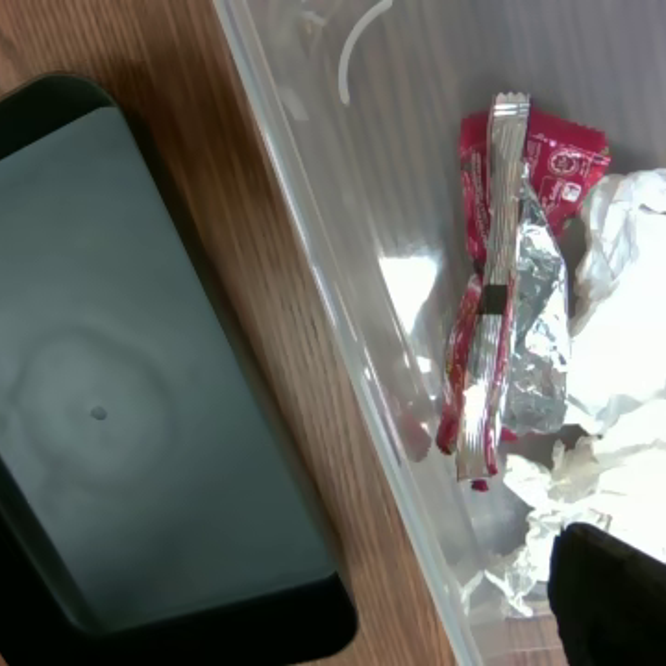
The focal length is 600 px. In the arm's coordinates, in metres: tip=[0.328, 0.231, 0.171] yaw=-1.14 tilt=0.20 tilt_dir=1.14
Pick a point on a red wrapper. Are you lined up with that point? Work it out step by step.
Red wrapper: at (563, 163)
Spot straight below the gripper: (317, 290)
Gap right in the image ≈ 0.081 m
Gap up in the image ≈ 0.055 m
Image right, in the arm's axes = (cos(yaw), sin(yaw)) = (cos(-1.14), sin(-1.14)) = (0.418, -0.909)
Image up, in the arm's axes = (-sin(yaw), cos(yaw)) = (0.909, 0.418)
Move = gap right · image right + gap up · image up = 0.081 · (0.418, -0.909) + 0.055 · (0.909, 0.418) = (0.084, -0.051) m
Goal = tip + move = (0.328, 0.231) + (0.084, -0.051) = (0.412, 0.180) m
Distance to move = √(0.084² + (-0.051)²) = 0.098 m
Lined up (within 0.02 m)? 0.098 ≥ 0.02, so no
